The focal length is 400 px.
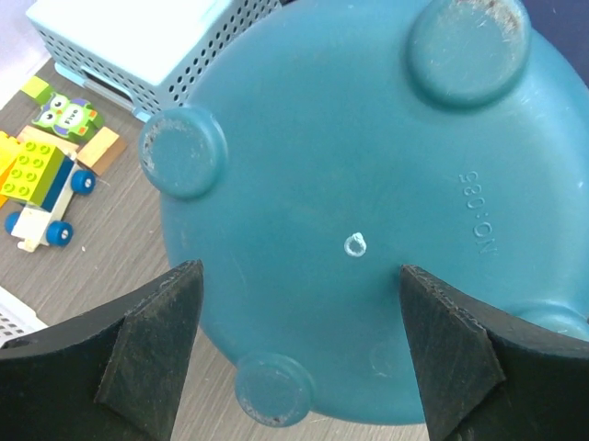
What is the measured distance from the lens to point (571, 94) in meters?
0.140

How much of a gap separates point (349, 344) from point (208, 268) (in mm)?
69

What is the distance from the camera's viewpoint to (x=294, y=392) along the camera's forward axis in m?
0.162

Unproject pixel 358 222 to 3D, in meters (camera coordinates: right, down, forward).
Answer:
(0.026, 0.001, 0.159)

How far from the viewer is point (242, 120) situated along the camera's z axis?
163mm

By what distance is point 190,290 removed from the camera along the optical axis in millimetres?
135

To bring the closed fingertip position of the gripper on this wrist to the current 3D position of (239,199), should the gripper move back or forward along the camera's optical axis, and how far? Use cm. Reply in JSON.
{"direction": "forward", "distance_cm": 1.8}

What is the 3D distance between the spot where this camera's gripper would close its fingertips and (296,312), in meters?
0.029

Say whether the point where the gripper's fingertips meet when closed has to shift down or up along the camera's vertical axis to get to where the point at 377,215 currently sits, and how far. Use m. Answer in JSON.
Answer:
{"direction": "up", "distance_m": 0.021}

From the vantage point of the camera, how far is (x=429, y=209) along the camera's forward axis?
15.2cm

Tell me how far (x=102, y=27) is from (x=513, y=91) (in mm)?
458

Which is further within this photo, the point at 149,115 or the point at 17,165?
the point at 149,115

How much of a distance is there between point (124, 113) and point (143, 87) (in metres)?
0.076

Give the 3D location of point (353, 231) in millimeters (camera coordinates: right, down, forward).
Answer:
(24, 4, 159)

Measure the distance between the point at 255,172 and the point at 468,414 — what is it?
0.115m

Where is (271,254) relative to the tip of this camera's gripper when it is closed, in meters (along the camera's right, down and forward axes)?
(-0.012, -0.005, 0.019)

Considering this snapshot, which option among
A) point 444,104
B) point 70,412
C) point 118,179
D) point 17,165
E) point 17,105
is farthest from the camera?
point 17,105

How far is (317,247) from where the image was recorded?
0.537 ft

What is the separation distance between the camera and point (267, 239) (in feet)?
0.550

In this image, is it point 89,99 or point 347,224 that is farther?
point 89,99

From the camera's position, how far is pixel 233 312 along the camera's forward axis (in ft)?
0.575

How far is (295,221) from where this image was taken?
6.45 inches

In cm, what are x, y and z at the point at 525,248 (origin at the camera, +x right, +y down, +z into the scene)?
(8.7, 1.1, 14.7)

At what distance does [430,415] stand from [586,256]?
0.088 meters

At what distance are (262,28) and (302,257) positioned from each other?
94 millimetres

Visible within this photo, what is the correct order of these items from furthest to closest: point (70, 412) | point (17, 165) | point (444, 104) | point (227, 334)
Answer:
point (17, 165) > point (227, 334) > point (444, 104) > point (70, 412)

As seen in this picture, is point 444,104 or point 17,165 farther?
point 17,165
